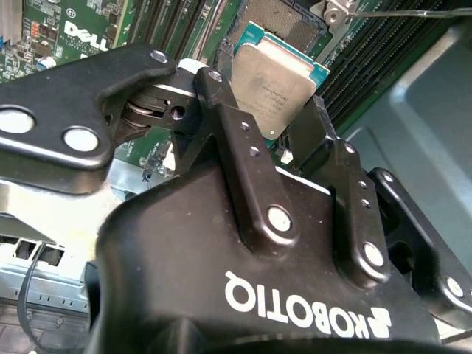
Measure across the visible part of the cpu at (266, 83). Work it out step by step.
Actual size ~ 3.9 cm
Opposite edges: (232, 61), (302, 107)
Size in the image = sqrt((302 - 232)**2 + (107 - 61)**2) = 84 px
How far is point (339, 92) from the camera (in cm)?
20.3
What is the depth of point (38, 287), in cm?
24.1
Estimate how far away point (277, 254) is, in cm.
6.0
